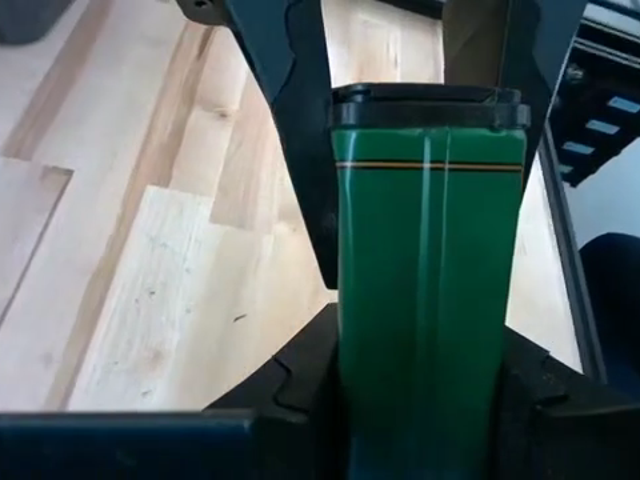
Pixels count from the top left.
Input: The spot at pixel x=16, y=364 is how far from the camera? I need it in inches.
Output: Roughly 8.9 inches
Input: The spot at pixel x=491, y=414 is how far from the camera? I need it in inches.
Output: Roughly 2.8 inches
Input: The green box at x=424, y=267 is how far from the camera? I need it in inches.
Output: Roughly 2.5 inches
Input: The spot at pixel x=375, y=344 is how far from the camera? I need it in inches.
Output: Roughly 2.6 inches
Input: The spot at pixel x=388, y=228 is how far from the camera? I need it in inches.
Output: Roughly 2.5 inches
